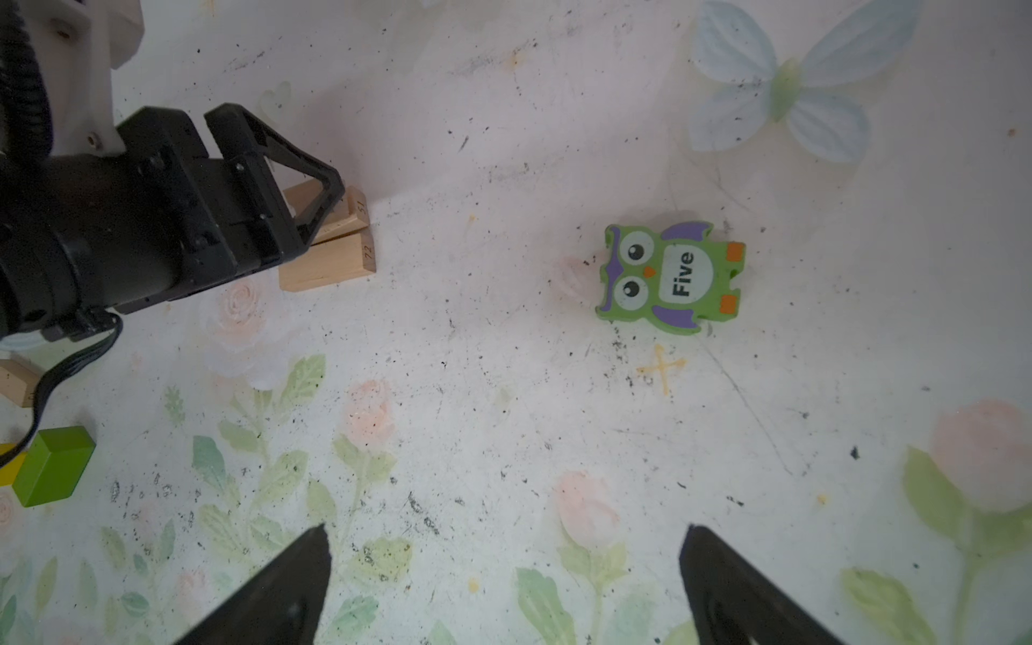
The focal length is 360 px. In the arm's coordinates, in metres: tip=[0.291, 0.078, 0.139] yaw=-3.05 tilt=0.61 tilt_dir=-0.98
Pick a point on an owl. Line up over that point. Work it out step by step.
Owl: pixel (668, 274)
Spot straight below the gripper: (570, 442)
Gap right in the picture: about 0.055 m
Gap up in the picture: about 0.088 m
Picture right, in the arm's axes = (cos(yaw), sin(yaw)) = (cos(-3.05), sin(-3.05)) = (-0.996, -0.091)
Picture up, in the arm's axes = (-sin(yaw), cos(yaw)) = (0.091, -0.996)
Move = gap right * picture right + gap up * picture up = 0.055 * (-0.996, -0.091) + 0.088 * (0.091, -0.996) = (-0.047, -0.093) m
Target = tip + move = (0.291, 0.078) + (-0.047, -0.093) = (0.244, -0.015) m
Length of the move = sqrt((-0.047)^2 + (-0.093)^2) = 0.104 m
Lined up before the move (within 0.02 m)? 0.104 >= 0.02, so no
